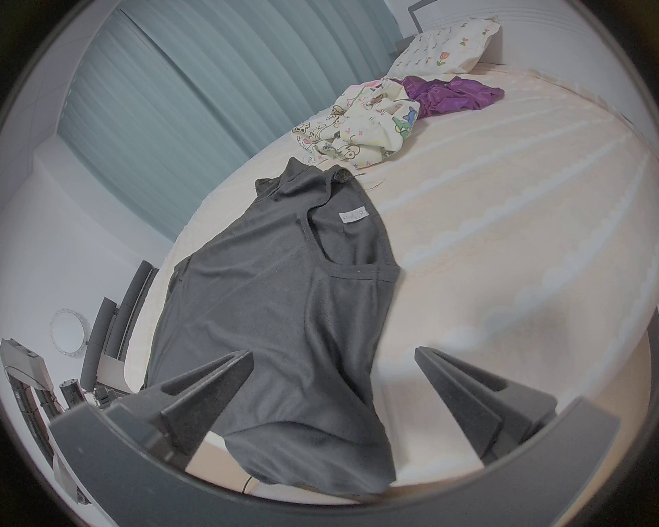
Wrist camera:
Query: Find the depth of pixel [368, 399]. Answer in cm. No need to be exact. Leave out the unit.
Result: 10
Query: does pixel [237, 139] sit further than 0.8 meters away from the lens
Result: yes
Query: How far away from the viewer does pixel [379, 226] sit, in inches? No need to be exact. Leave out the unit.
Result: 7
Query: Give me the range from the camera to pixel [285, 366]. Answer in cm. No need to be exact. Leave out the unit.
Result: 14
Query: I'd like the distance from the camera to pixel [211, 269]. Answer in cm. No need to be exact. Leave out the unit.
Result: 33
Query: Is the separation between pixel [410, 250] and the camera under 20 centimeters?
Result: yes
